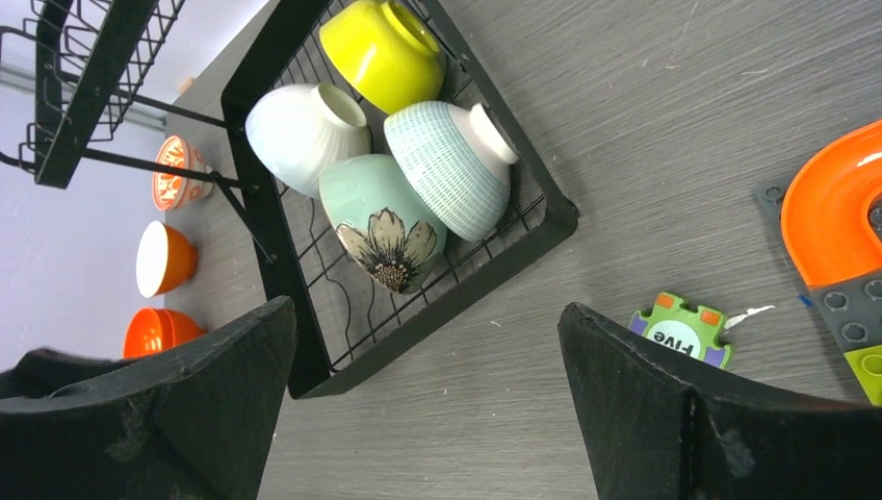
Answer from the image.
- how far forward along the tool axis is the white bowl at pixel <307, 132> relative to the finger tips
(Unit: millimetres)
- 234 millimetres.
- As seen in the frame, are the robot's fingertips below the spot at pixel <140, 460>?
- No.
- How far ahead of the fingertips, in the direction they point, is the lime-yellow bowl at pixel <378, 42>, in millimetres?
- 250 millimetres.
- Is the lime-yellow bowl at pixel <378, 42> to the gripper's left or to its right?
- Left.
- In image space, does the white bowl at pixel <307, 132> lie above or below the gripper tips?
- Above.
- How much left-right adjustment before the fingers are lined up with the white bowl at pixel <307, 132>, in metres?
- 0.102 metres to the left.
